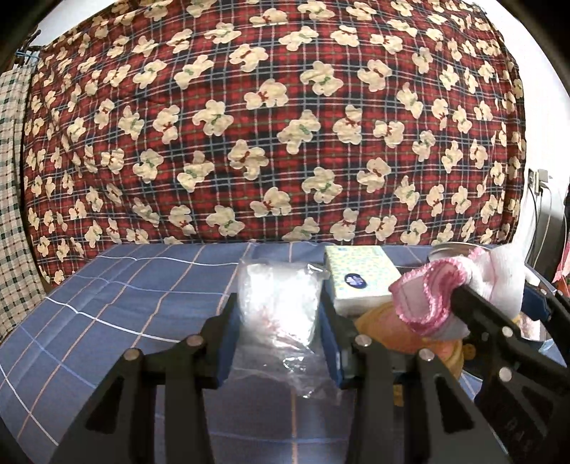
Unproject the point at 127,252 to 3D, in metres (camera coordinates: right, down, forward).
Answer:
(-0.347, 0.019, 0.411)

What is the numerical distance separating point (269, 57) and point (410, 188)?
0.394 metres

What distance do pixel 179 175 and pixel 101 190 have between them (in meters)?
0.254

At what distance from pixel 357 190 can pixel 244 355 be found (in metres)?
0.385

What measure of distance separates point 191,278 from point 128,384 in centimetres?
29.5

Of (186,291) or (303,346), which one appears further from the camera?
(186,291)

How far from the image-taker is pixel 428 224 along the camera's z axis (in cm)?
44.1

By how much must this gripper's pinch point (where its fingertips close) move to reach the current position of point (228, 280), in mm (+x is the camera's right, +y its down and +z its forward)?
(-77, 20, 193)

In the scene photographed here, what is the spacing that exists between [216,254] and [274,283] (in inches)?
12.21

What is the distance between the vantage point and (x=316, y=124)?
342 millimetres

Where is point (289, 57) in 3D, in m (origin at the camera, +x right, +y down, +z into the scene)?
(0.020, -0.336, 0.285)

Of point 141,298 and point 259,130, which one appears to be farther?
point 259,130

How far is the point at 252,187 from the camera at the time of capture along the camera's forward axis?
39.3 centimetres

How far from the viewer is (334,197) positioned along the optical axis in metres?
0.408

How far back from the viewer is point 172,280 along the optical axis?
320 millimetres

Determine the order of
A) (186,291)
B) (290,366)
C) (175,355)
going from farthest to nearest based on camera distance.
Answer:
(186,291), (290,366), (175,355)

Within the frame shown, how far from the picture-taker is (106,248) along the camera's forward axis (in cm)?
47.9

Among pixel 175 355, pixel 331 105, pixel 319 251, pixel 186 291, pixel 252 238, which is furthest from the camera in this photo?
pixel 252 238

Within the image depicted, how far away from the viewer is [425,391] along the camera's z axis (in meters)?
0.046

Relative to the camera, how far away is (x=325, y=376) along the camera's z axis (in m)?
0.101

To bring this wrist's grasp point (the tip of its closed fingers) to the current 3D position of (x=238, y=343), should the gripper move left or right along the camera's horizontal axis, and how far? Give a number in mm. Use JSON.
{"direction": "left", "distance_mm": 20}

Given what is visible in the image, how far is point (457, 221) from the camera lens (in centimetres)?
43.0

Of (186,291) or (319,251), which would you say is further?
(319,251)

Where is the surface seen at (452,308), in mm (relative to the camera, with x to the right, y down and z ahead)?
(99, 36, 91)

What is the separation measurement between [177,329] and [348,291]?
197 millimetres

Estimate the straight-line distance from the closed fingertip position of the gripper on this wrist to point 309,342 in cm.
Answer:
3.6

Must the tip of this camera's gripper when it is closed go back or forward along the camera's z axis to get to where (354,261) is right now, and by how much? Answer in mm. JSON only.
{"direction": "forward", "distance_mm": 136}
